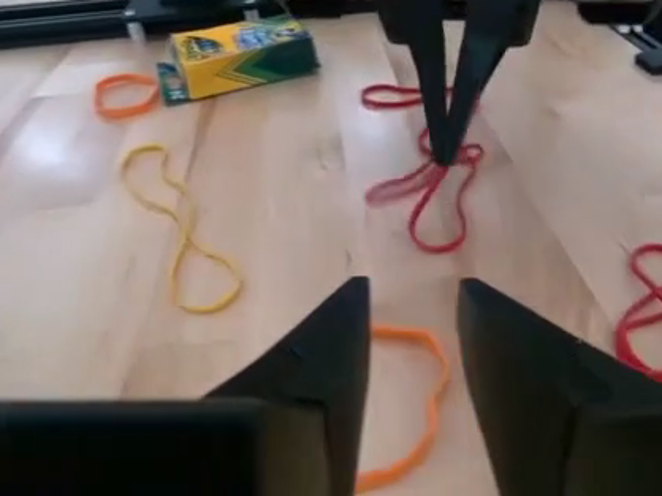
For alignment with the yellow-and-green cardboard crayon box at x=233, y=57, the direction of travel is left.
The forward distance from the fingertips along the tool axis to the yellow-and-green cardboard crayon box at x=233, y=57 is 0.285 meters.
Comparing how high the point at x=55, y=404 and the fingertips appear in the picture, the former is lower.
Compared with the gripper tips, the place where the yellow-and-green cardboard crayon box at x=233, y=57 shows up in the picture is higher.
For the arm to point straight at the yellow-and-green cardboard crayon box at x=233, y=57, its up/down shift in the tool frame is 0.036 meters up.
